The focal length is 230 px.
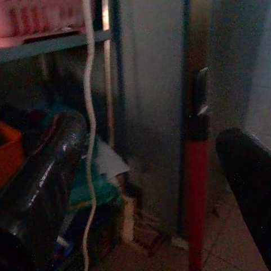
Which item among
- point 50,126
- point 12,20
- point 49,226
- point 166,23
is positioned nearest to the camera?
point 49,226

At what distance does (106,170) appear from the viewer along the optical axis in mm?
637

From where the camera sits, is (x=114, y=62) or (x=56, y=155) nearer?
(x=56, y=155)

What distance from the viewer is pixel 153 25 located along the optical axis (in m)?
0.541

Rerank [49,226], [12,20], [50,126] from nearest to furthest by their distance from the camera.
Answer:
[49,226] → [50,126] → [12,20]

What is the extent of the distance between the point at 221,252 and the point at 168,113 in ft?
2.071

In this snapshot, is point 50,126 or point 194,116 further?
point 194,116

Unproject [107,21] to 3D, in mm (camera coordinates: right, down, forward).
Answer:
(-69, -279, 564)

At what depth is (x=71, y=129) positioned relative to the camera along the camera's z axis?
3.29 inches

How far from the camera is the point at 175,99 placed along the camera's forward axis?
1.960ft

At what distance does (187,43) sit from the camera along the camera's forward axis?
511mm

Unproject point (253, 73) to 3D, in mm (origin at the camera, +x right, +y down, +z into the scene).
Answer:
(518, -272, 1008)

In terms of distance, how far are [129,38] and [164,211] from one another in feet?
1.968

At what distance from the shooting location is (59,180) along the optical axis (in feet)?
0.228

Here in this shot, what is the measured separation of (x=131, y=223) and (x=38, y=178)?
0.876 metres

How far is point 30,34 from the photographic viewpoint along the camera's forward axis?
437 millimetres

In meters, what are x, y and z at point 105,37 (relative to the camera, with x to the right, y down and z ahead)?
(-0.077, -0.248, 0.580)

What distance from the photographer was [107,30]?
0.575 metres

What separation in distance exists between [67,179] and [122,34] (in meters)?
0.599

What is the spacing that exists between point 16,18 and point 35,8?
1.60 inches

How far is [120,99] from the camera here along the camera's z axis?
72.0 centimetres

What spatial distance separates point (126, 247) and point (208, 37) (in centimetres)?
81.6

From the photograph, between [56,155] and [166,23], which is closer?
[56,155]
